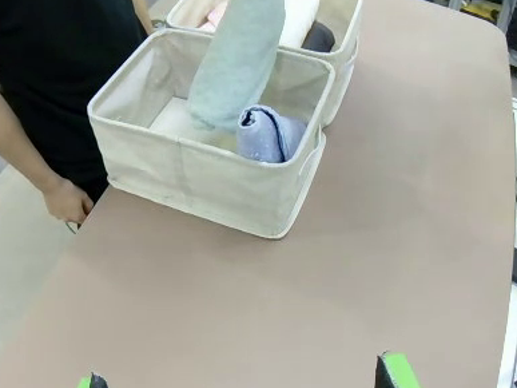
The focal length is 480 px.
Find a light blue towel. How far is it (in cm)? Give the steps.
Location: (269, 137)
Opposite edges: (258, 159), (277, 112)
Size in the image = √((277 - 258)² + (159 - 112)²) = 51 px
Real size ≈ 5.8 cm
Distance = focal length × real size / size in the image = 480 × 5.8 / 51 = 54.6 cm
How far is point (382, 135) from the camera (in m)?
0.72
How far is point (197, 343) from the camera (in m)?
0.56
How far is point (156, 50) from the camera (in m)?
0.70
